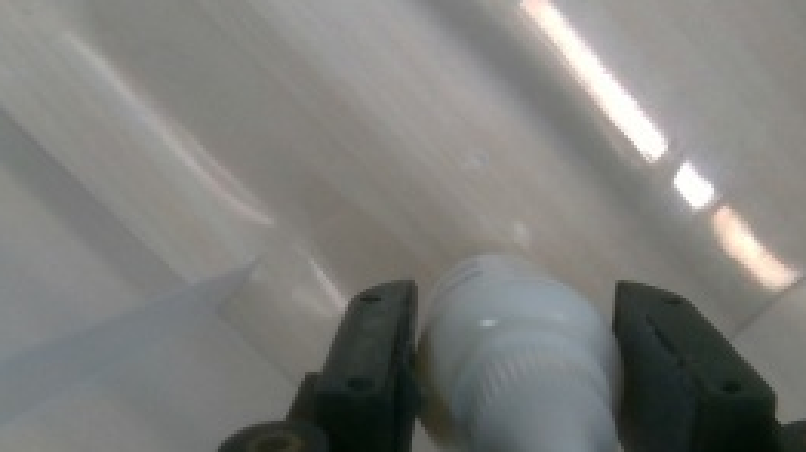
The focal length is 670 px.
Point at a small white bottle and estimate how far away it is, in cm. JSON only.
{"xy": [518, 355], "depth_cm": 8.0}
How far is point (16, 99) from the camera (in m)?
0.155
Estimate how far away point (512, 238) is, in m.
0.159
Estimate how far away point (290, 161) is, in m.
0.157
